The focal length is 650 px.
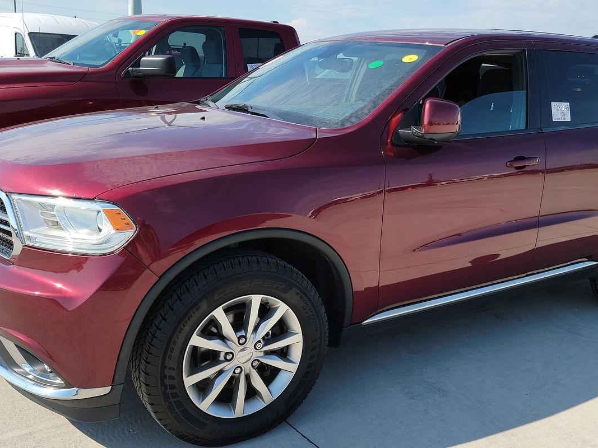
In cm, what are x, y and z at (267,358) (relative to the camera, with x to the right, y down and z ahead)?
(-13, 56, 274)

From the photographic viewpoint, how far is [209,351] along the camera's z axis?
268cm

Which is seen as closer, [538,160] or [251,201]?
[251,201]

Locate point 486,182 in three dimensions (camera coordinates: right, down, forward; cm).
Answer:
(96, -21, 328)

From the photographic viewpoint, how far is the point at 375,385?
330 centimetres

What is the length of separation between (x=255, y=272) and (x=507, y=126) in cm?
172

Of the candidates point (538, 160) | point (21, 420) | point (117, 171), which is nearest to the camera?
point (117, 171)

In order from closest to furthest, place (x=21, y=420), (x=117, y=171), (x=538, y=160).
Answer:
(x=117, y=171) → (x=21, y=420) → (x=538, y=160)

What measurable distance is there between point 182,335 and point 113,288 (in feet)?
1.08

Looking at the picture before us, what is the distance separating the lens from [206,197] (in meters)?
2.46

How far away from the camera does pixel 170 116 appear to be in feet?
11.1

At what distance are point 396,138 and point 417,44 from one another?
73 centimetres

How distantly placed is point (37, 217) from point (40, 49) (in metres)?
13.0

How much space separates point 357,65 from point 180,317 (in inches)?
69.4

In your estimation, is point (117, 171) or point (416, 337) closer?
point (117, 171)

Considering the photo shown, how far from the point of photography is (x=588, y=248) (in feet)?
13.0

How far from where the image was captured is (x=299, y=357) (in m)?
2.80

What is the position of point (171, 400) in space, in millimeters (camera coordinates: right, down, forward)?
(-484, 676, 2553)

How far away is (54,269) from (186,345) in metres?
0.55

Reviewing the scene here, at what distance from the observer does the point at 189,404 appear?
8.53 feet

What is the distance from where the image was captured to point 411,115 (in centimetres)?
304

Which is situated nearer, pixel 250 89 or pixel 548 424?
pixel 548 424

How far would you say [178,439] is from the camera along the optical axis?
2823 millimetres
